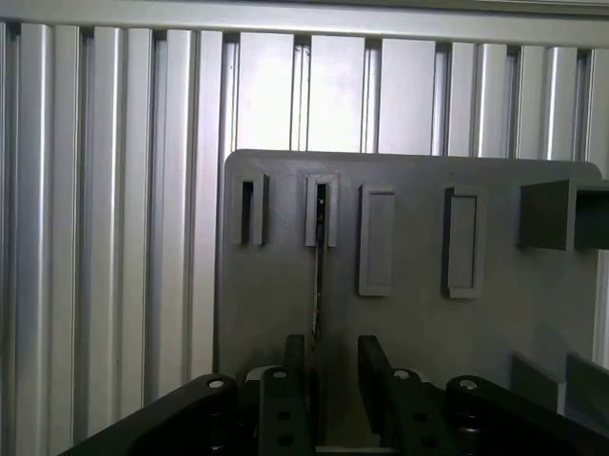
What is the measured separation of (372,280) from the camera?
196mm

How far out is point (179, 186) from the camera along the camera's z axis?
0.209 m

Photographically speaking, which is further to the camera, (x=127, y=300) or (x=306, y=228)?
(x=127, y=300)

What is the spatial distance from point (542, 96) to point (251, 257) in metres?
0.188

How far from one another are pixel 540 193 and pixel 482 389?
12.8cm

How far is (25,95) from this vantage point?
207 mm

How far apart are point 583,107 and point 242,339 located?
23.4 cm

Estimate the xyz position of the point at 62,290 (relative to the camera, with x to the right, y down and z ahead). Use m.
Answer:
(-0.136, 0.033, 0.209)

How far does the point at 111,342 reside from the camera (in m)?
0.210

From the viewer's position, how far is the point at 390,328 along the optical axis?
20.4cm

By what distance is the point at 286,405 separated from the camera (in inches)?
3.57

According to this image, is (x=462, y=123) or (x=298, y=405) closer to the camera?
(x=298, y=405)

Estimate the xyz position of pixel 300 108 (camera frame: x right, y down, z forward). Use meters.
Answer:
(-0.002, -0.070, 0.211)

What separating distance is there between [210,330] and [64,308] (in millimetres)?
84

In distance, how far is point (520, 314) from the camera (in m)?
0.205

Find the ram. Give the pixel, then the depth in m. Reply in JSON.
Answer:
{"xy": [316, 276], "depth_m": 0.202}

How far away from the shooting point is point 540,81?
0.690ft
